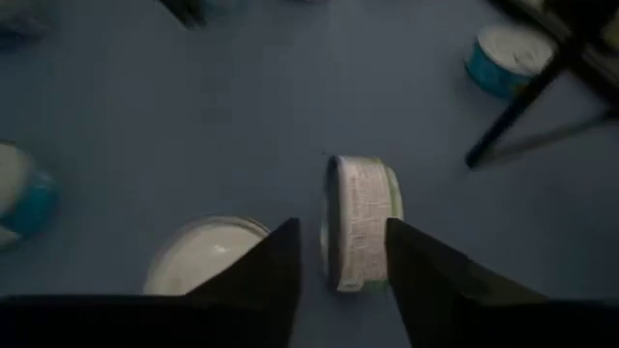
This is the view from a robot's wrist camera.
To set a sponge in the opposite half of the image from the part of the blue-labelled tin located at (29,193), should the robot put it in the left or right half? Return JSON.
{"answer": "right"}
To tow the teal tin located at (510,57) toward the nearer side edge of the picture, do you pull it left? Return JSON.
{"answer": "no"}
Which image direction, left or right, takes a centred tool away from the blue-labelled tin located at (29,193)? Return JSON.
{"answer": "right"}
